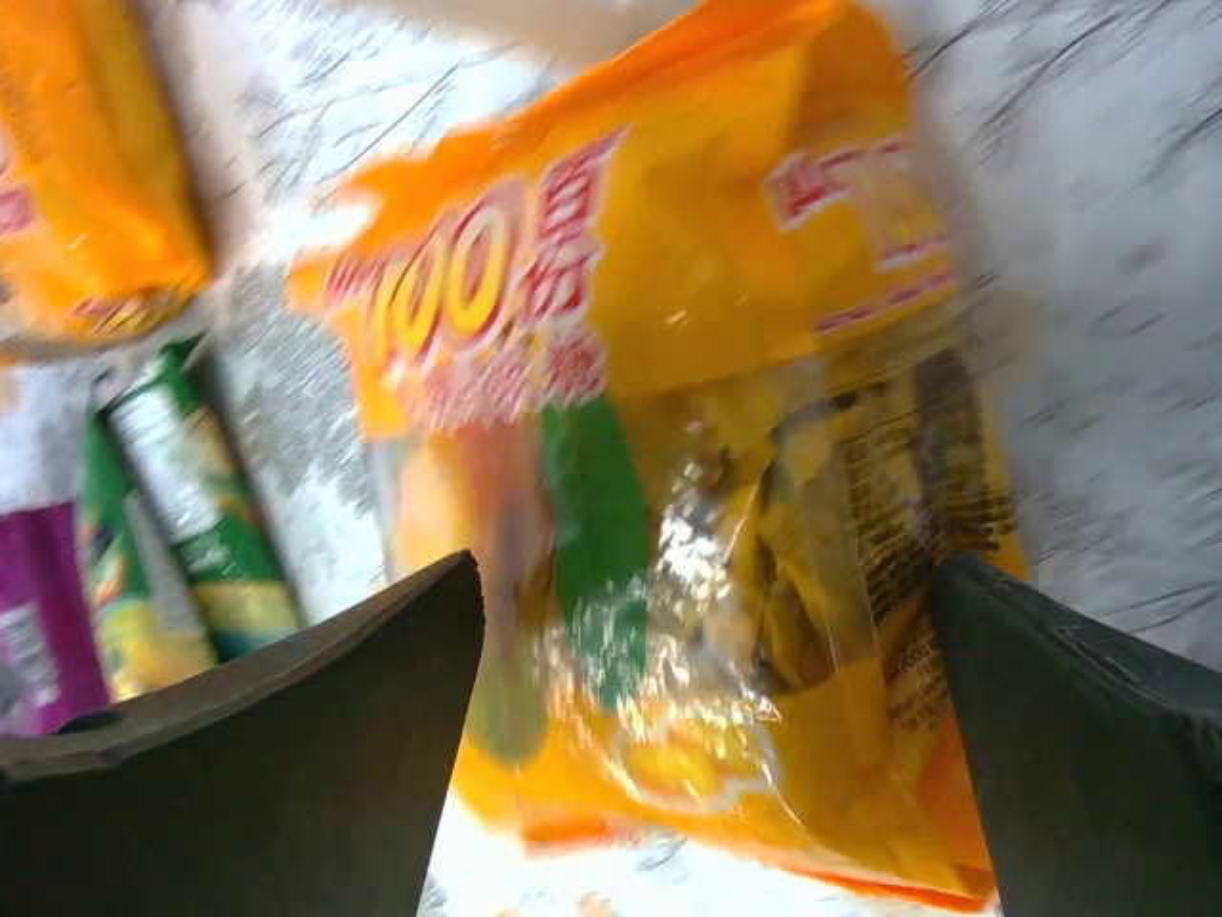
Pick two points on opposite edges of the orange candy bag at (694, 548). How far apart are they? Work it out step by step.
Physical span ≈ 13.0 cm
Edges: (571, 82), (779, 864)
Span in the image = √((779 − 571)² + (864 − 82)²) = 809 px
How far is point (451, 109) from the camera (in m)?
0.233
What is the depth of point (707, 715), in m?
0.126
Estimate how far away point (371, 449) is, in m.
0.166
